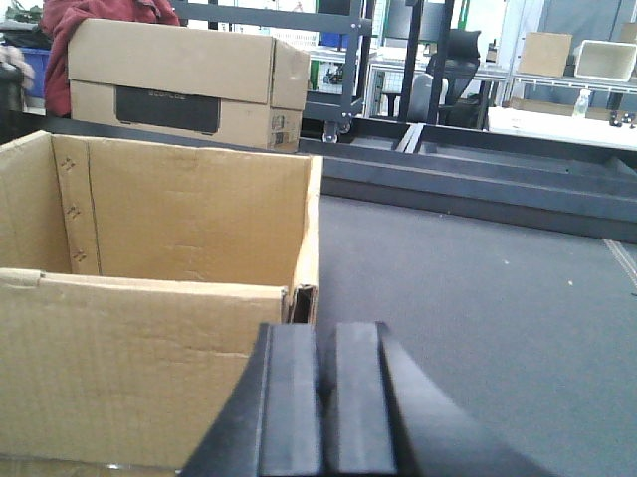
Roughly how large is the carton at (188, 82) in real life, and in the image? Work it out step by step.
Actual span ≈ 51.2 cm
Endpoints: (69, 67), (305, 97)
Span in the image = √((305 − 69)² + (97 − 67)²) = 238 px
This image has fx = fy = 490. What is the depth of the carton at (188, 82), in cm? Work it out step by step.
Depth = focal length × actual span ÷ span in the image = 490 × 51.2 ÷ 238 = 105.4 cm
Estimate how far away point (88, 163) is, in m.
0.56
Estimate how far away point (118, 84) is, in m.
1.04
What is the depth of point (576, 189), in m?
1.06
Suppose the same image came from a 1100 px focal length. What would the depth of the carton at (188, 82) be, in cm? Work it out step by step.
Depth = focal length × actual span ÷ span in the image = 1100 × 51.2 ÷ 238 = 236.6 cm
